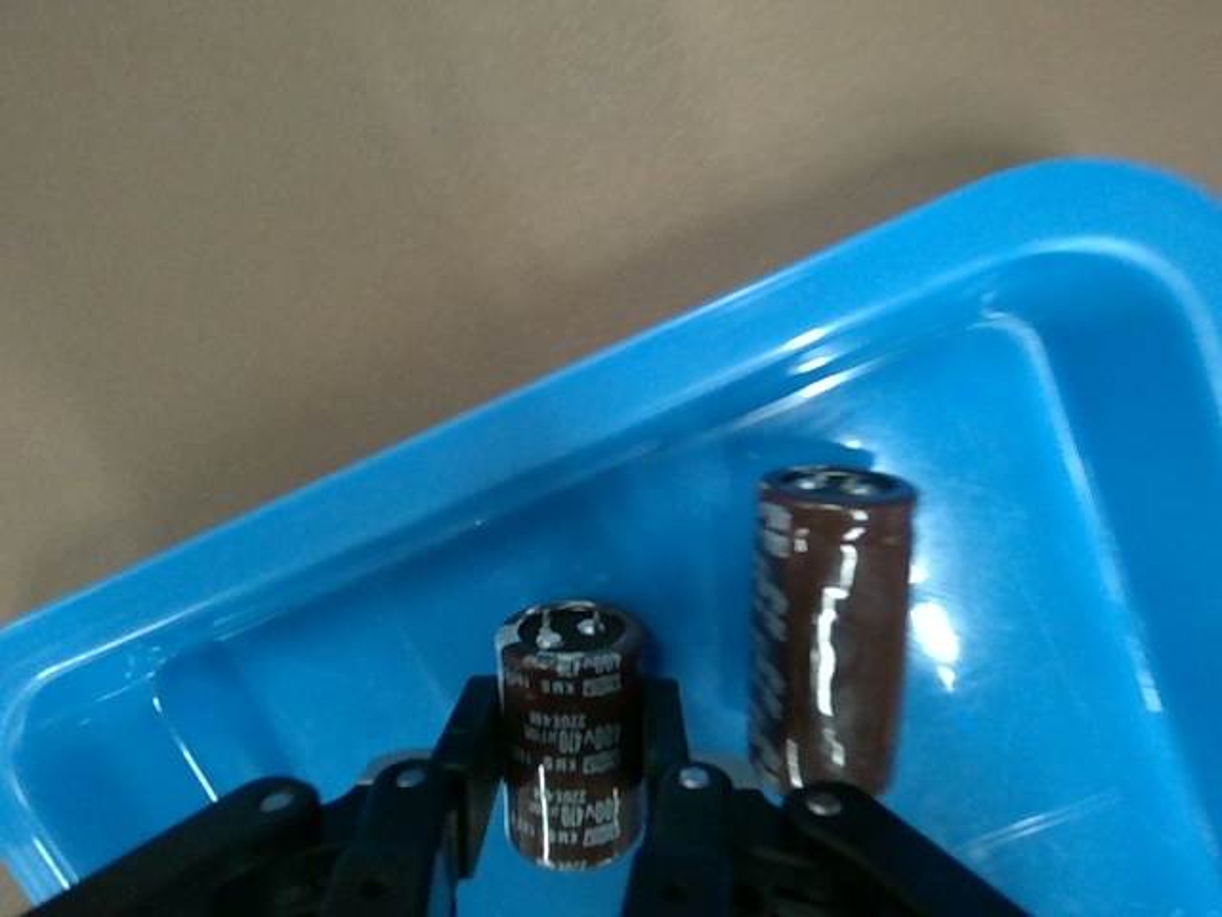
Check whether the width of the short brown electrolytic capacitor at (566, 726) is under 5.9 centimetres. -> yes
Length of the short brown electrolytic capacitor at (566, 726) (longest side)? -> Estimated 5.0 centimetres.
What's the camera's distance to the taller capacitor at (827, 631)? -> Depth: 13.1 centimetres.
